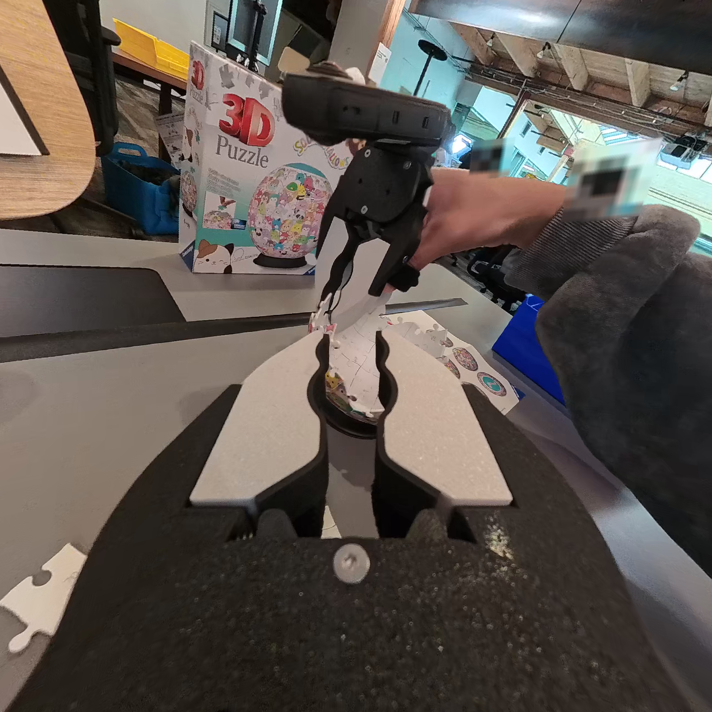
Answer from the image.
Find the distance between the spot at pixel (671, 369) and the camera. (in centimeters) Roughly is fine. 19
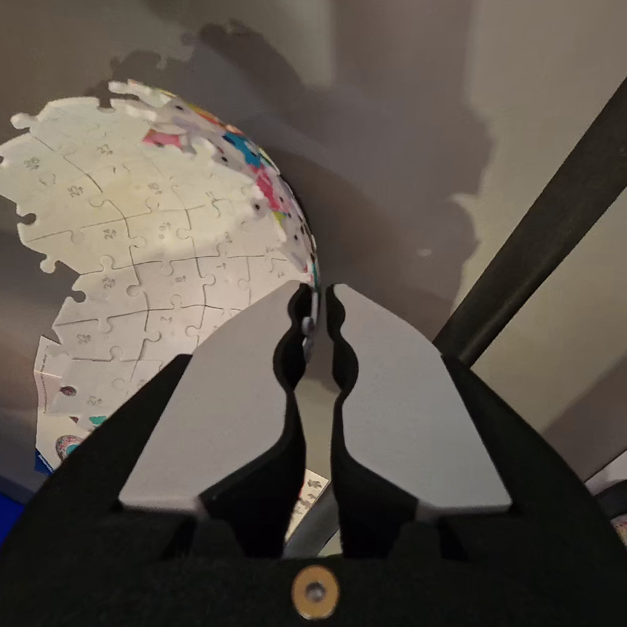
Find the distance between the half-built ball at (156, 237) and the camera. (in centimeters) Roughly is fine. 18
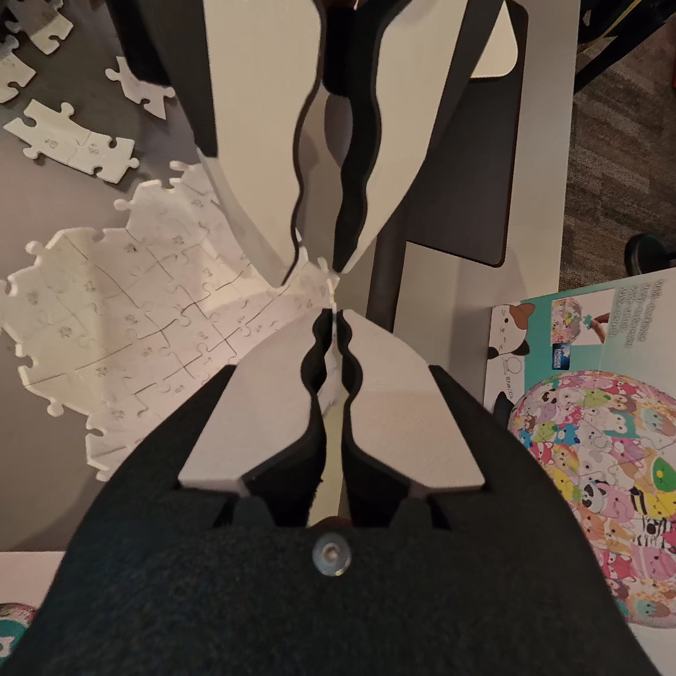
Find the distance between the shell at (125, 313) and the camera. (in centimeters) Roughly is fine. 16
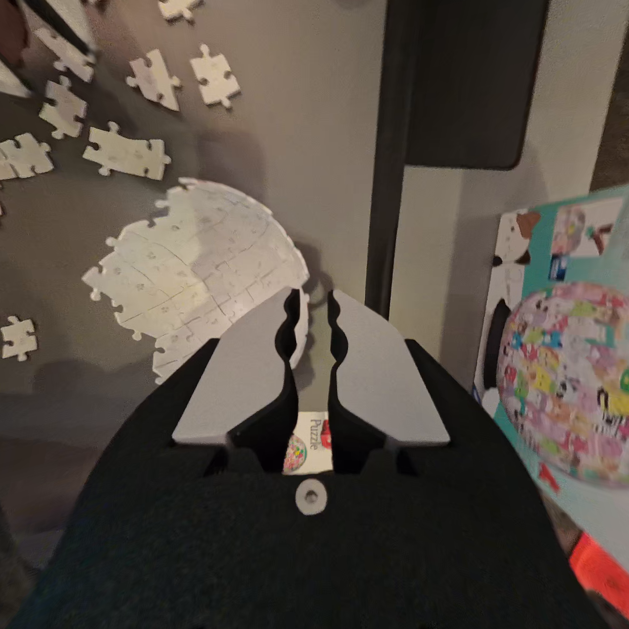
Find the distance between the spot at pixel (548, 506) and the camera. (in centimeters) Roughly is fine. 97
